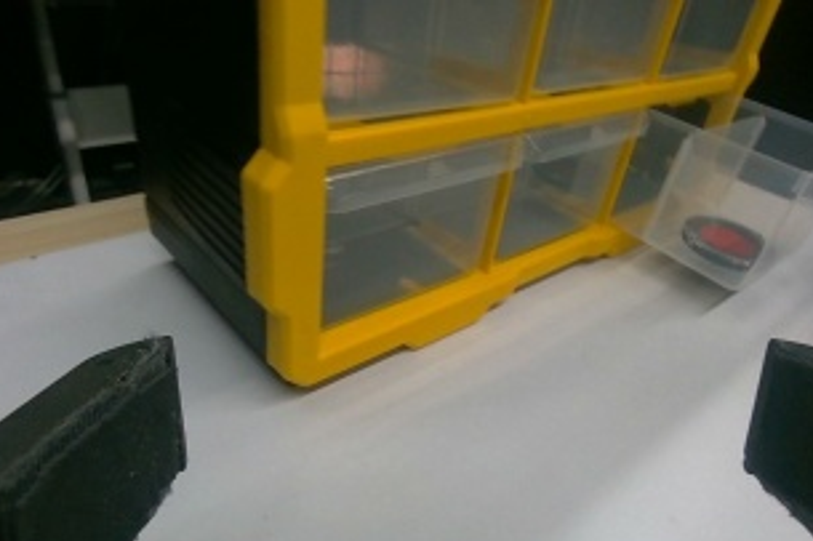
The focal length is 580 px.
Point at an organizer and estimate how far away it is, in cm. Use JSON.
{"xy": [446, 155], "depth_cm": 25.3}
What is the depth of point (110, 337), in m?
0.29
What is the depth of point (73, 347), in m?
0.28
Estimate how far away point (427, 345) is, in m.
0.32
